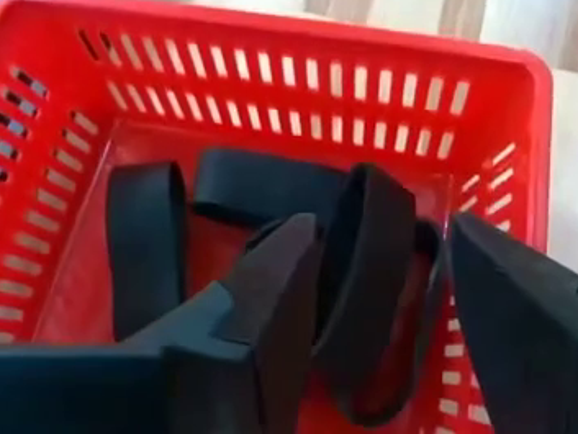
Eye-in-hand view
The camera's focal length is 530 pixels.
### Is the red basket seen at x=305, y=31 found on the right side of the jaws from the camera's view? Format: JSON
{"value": false}

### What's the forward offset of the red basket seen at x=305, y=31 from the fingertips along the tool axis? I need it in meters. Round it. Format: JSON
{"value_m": 0.04}

